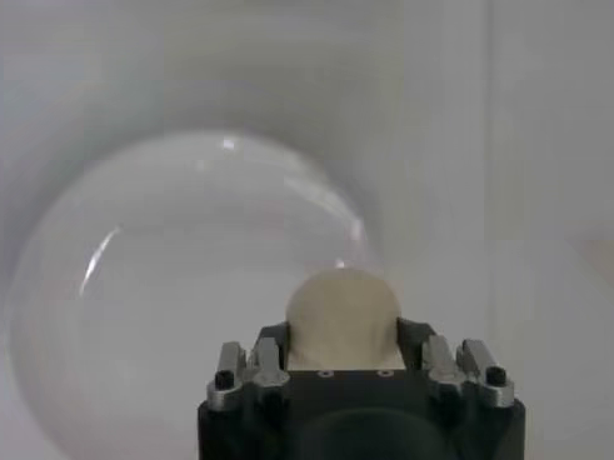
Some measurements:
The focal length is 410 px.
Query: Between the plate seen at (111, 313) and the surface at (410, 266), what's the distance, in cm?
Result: Roughly 29 centimeters in a straight line.
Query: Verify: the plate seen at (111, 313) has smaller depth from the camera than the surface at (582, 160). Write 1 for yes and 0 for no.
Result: 1
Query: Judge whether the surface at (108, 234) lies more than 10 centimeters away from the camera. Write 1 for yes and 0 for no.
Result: 1
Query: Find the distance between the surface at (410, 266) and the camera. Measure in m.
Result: Looks like 0.44 meters.
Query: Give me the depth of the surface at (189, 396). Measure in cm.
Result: Close to 37 centimeters.
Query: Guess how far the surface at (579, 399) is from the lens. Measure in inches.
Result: Roughly 21 inches.
